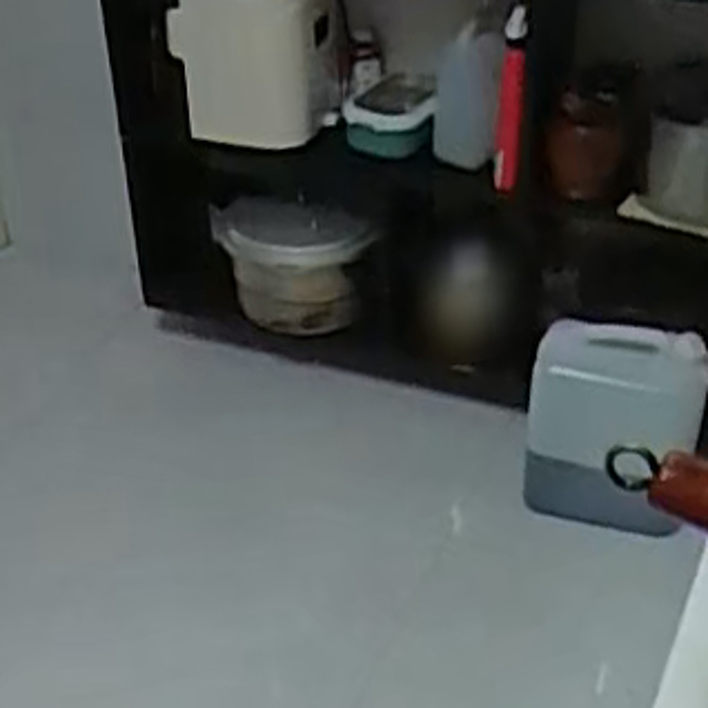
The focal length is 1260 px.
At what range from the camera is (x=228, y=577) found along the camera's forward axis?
6.522 feet

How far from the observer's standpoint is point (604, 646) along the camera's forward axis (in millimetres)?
1875

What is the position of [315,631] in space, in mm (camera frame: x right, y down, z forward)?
(-61, 434, 1933)

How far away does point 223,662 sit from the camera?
1901 millimetres

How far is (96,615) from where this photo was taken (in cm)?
194.8

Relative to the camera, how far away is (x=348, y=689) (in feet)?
6.083

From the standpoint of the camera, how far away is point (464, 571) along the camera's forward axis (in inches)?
79.67

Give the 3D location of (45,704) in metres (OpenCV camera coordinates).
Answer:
(-0.454, 0.515, 1.807)

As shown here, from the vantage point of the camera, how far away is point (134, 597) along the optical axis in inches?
77.80

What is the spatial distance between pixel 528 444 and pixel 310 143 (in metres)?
0.670

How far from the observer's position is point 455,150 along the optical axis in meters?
2.372

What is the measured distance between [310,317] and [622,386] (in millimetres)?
600

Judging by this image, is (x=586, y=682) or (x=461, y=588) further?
(x=461, y=588)

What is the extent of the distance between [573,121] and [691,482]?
59.23 inches

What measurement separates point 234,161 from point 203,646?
2.689 ft

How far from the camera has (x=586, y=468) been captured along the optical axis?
2.057m

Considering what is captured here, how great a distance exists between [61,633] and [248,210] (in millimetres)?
779

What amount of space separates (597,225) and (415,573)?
65.2 centimetres

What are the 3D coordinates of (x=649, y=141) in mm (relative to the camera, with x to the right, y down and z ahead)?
(461, -328, 2012)
